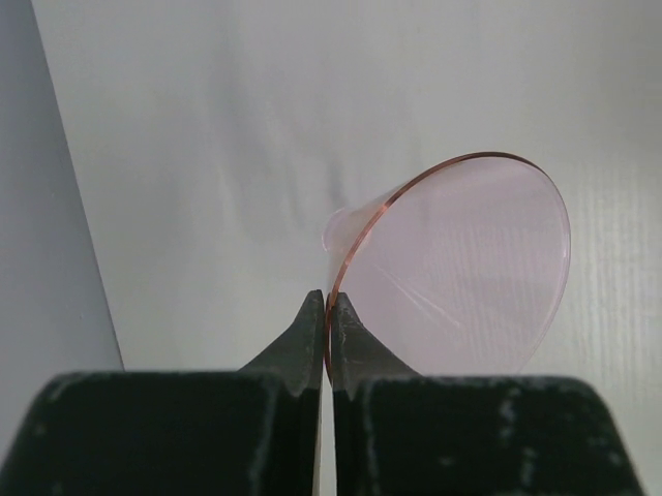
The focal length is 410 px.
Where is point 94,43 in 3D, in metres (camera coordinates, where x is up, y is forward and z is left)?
(0.165, 0.317, 0.190)

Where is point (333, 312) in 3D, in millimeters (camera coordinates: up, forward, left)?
(-18, 120, 0)

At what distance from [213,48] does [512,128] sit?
8.72 inches

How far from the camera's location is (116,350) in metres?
0.37

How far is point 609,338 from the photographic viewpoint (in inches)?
10.93

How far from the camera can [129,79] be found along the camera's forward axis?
31.7 centimetres

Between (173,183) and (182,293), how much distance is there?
9.3 cm

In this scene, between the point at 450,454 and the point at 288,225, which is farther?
the point at 288,225

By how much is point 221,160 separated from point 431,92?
0.16m

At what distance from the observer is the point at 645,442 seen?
0.938 feet

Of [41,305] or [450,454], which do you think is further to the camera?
[41,305]

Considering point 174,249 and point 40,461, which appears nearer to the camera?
point 40,461

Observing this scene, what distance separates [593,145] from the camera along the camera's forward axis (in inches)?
10.14

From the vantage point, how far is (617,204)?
261 millimetres

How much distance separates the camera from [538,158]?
0.872ft

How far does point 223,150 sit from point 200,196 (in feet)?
0.14

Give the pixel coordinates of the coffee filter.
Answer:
(471, 283)

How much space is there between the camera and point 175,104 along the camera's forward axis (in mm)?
313
